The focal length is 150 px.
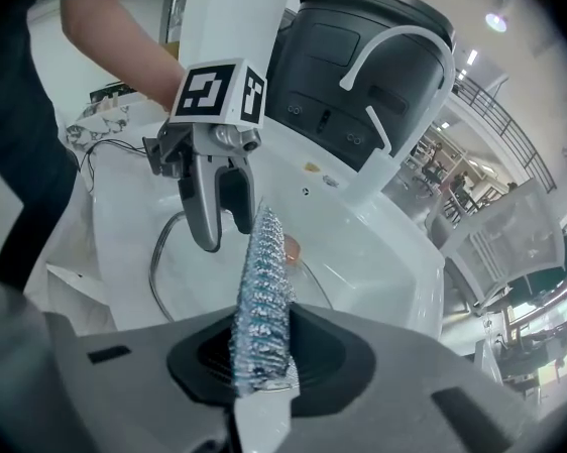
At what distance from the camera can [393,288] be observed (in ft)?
0.836

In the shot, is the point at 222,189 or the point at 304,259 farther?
the point at 304,259

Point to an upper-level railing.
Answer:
(506, 116)

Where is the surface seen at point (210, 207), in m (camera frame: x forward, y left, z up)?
(0.134, 0.070, 0.019)

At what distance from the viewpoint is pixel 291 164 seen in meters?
0.342

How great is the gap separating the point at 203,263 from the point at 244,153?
227 millimetres

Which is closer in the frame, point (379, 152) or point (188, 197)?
point (188, 197)

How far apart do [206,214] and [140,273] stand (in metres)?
0.230

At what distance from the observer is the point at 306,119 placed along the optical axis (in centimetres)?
47.9

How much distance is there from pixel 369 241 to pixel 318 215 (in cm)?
12.4

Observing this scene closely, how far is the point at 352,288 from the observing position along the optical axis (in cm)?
33.3

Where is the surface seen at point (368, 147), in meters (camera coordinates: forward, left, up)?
(0.438, -0.286, 0.261)

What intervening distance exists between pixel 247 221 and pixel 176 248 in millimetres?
183

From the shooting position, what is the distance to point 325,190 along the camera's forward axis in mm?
314

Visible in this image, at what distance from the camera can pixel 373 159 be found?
23.8 centimetres

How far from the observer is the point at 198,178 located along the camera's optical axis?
122mm

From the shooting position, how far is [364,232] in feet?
0.940

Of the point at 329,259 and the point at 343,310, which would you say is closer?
the point at 343,310
